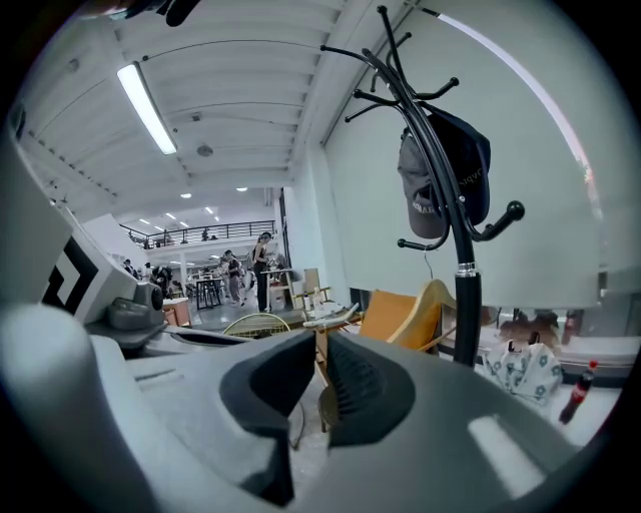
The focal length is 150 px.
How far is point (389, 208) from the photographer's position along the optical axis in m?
0.959

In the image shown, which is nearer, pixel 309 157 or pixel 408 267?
pixel 408 267

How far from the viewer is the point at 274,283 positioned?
2839mm

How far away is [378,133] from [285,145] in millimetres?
1721

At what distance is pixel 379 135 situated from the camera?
0.903 meters

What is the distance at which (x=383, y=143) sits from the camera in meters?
0.891

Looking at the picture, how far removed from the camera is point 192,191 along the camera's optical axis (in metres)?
2.129

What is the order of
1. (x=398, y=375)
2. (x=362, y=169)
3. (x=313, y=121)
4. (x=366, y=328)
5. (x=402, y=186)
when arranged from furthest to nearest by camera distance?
(x=313, y=121) → (x=362, y=169) → (x=402, y=186) → (x=366, y=328) → (x=398, y=375)

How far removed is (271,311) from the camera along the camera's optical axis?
2.766 metres

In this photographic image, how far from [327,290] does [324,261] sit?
31.3cm

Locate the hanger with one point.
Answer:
(433, 292)

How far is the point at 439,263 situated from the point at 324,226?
3.884ft

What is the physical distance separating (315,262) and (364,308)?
0.804 m

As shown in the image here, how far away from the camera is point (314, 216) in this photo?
1.721m

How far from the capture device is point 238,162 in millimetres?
2165

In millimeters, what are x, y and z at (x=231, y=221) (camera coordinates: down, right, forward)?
(-1055, -2787, 4235)

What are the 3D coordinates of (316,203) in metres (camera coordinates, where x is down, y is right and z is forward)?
(-0.584, -0.052, 1.642)

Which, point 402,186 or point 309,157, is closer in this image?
point 402,186
